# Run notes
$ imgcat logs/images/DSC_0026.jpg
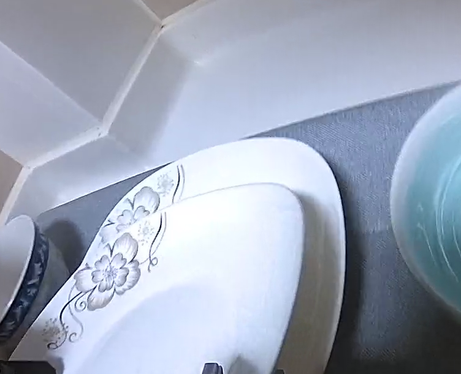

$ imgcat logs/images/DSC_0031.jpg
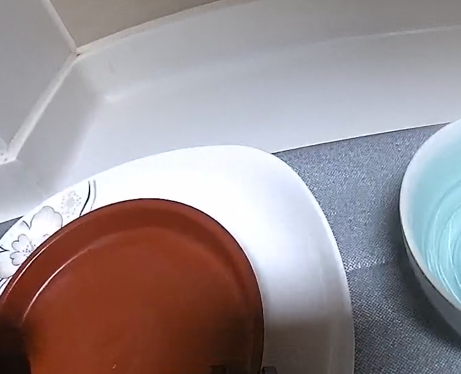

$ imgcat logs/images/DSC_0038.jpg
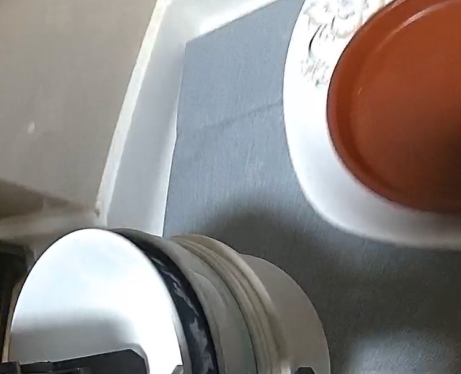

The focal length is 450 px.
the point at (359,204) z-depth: 8.8 inches
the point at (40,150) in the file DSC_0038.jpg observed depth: 13.3 inches
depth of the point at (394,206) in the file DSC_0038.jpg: 8.5 inches
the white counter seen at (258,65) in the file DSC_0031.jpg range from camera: 14.9 inches
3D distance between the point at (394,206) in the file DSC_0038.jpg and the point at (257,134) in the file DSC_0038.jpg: 5.3 inches
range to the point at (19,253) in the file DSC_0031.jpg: 10.0 inches
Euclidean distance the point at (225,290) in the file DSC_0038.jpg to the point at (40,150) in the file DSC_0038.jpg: 9.5 inches
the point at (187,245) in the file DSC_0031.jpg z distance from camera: 7.6 inches
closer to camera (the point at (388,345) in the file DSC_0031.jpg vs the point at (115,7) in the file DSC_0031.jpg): the point at (388,345) in the file DSC_0031.jpg
